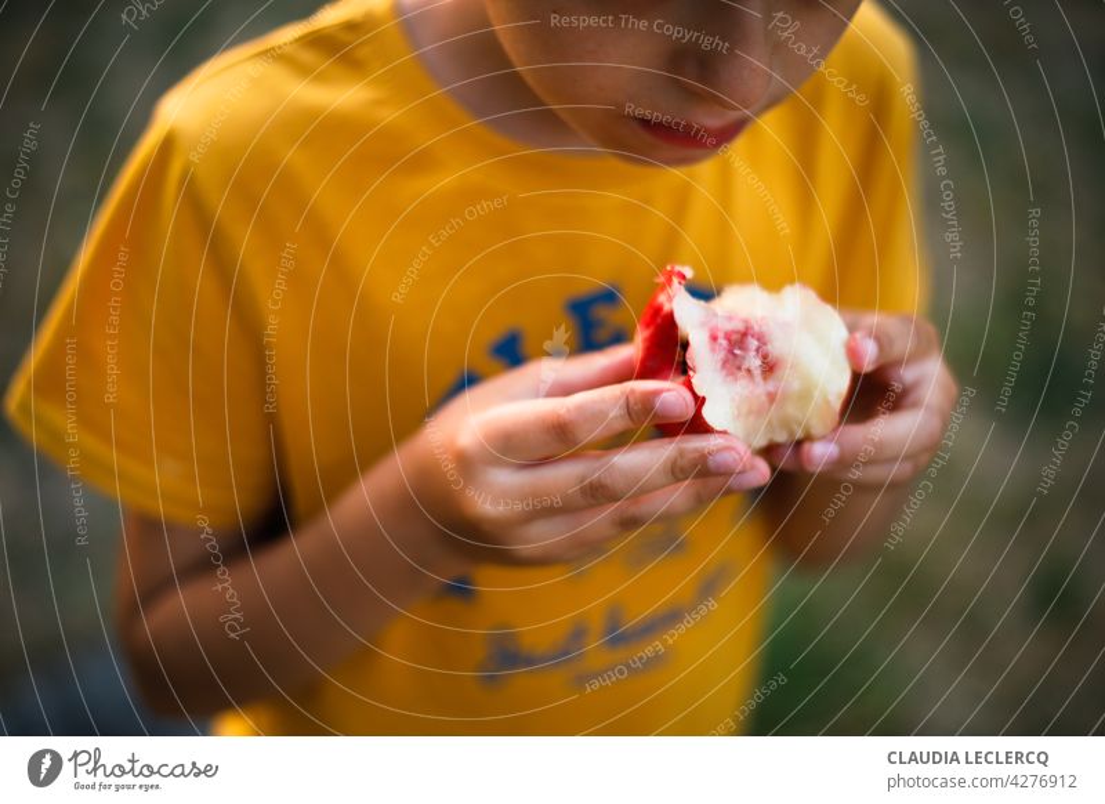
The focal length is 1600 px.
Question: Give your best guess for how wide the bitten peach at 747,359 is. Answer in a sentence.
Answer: The bitten peach at 747,359 measures 6.3 cm across.

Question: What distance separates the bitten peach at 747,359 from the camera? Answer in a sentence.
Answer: The bitten peach at 747,359 is at a depth of 46.3 cm.

